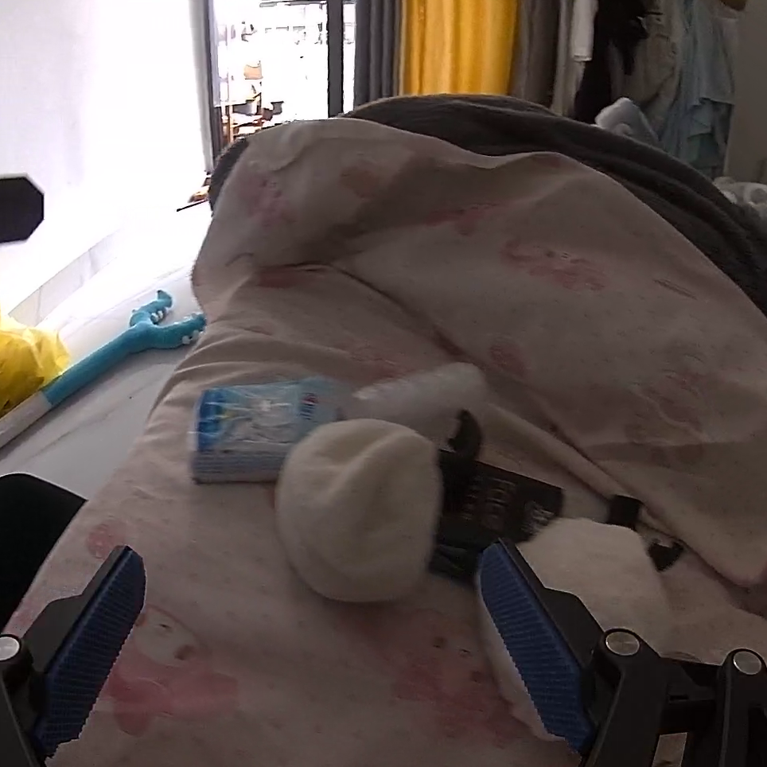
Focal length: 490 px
- farther object (the tissue pack | the white ball): the tissue pack
- the white ball breadth: 6 cm
